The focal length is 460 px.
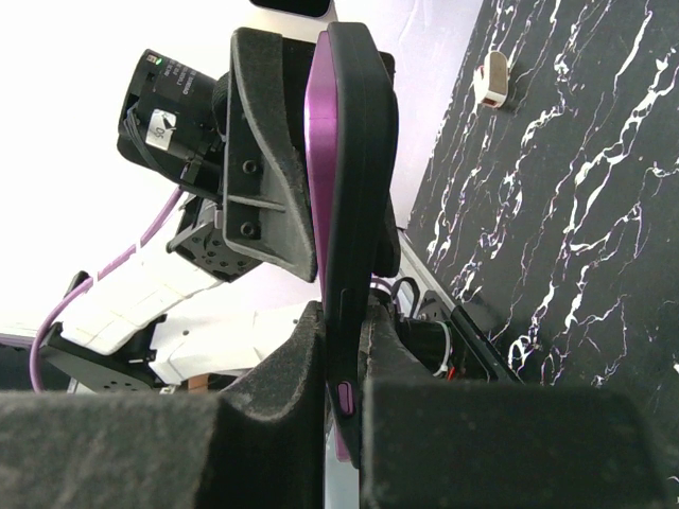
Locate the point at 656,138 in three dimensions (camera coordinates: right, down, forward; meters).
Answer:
(0.225, -0.083, 0.310)

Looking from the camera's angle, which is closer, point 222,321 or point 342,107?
point 342,107

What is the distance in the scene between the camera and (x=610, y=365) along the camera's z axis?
1.011 feet

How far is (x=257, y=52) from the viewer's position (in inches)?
8.08

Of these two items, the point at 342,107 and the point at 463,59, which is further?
the point at 463,59

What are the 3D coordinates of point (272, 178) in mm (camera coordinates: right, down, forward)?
(-30, -34, 210)

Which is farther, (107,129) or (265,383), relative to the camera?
(107,129)

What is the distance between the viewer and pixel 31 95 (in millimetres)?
636

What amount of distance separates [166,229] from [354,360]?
30.2cm

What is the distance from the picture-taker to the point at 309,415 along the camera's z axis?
0.067m

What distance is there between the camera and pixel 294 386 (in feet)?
0.264

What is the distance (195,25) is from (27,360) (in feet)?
1.981

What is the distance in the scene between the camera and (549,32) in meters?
0.464

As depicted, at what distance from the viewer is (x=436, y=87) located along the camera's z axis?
27.68 inches

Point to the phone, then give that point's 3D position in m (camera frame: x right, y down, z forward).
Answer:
(352, 159), at (0.003, -0.019, 0.091)

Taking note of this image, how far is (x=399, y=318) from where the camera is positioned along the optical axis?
0.524 meters

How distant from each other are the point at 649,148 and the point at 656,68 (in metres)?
0.063

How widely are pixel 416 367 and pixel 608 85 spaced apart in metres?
0.381
